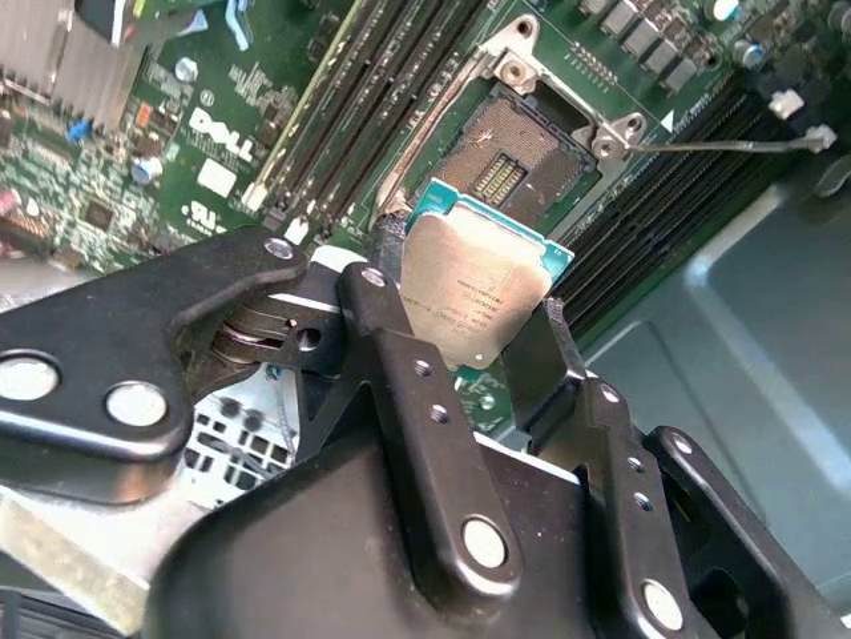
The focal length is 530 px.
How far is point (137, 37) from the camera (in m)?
0.14
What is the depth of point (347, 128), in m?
0.20
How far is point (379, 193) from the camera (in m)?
0.22
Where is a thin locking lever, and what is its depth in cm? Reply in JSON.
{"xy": [725, 145], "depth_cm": 16.3}
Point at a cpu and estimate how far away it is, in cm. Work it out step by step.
Position in the image: (491, 273)
Edge pixels: (403, 248), (528, 319)
Size in pixels = √((528 − 403)² + (319 − 248)²) = 144 px
Physical size ≈ 4.1 cm
Distance from the camera = focal length × physical size / size in pixels = 530 × 4.1 / 144 = 15.1 cm
